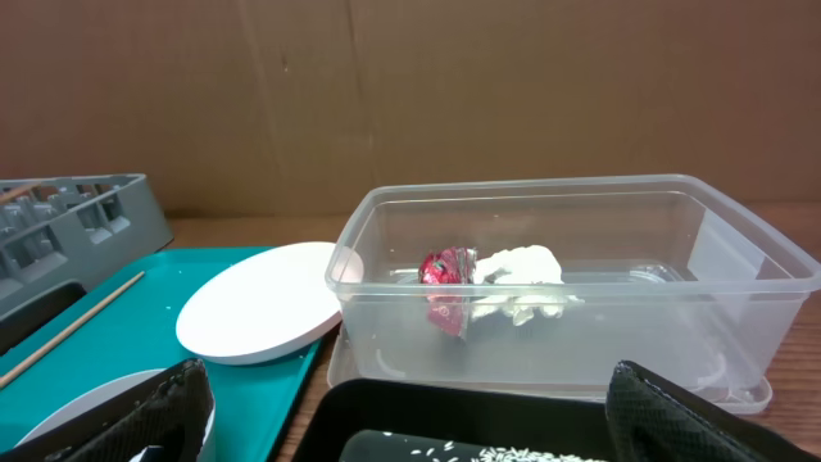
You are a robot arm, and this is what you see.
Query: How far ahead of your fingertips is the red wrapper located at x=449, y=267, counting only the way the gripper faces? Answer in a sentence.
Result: The forward distance from the fingertips along the gripper's pointing direction to the red wrapper located at x=449, y=267 is 281 mm.
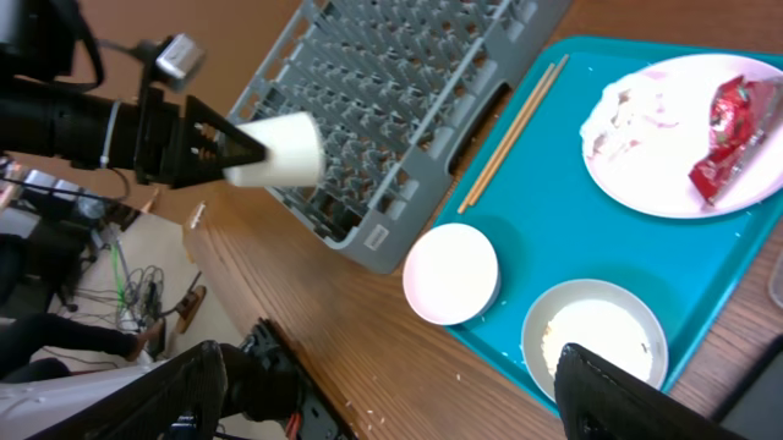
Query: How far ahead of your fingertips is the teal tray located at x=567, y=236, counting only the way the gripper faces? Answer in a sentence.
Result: The forward distance from the fingertips along the gripper's pointing direction to the teal tray located at x=567, y=236 is 329 mm.
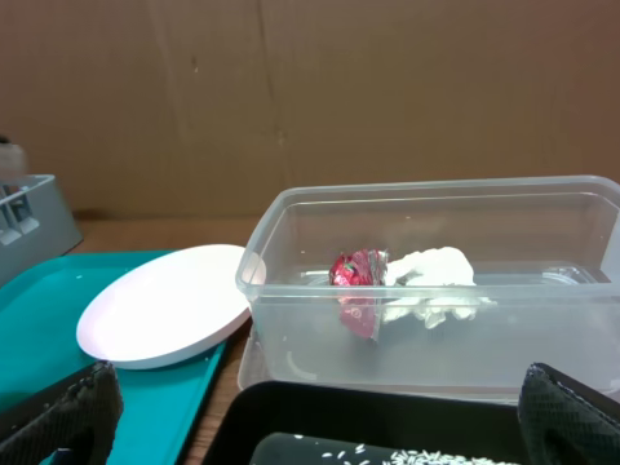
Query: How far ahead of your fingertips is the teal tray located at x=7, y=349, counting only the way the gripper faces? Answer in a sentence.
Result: The forward distance from the fingertips along the gripper's pointing direction to the teal tray located at x=7, y=349 is 248 mm.
